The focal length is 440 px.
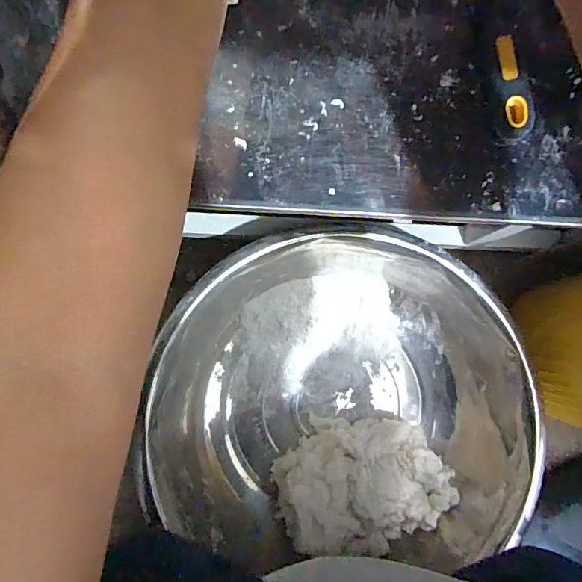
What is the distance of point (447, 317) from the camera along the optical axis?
602 millimetres

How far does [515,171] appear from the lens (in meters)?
0.34

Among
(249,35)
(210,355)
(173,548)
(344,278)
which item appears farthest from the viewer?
(344,278)

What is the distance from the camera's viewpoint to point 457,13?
323 millimetres

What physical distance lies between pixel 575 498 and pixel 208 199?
2.291ft

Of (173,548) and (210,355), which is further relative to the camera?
(210,355)

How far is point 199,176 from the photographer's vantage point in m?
0.32

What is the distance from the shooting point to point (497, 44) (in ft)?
1.03

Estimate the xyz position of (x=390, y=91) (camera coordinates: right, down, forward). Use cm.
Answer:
(7.3, -14.7, 32.5)

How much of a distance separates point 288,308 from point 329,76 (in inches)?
13.92

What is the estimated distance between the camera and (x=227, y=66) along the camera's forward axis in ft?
1.02

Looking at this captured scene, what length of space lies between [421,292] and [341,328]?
0.12 meters

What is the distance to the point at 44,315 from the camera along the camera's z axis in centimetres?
17.9

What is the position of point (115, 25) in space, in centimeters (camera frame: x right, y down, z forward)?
(-6.5, -9.9, 16.6)

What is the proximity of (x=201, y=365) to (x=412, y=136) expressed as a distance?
36.5 centimetres

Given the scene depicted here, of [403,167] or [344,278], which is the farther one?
[344,278]

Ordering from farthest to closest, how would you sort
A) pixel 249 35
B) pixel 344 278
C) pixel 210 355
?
1. pixel 344 278
2. pixel 210 355
3. pixel 249 35

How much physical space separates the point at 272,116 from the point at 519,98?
0.594 feet

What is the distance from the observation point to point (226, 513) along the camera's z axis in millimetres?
554

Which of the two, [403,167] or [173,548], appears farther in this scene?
[173,548]

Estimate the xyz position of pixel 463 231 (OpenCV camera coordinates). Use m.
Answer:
(0.234, -0.081, 0.592)

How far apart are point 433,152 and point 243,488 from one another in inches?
18.68

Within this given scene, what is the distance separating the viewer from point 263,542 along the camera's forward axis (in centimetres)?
57.1
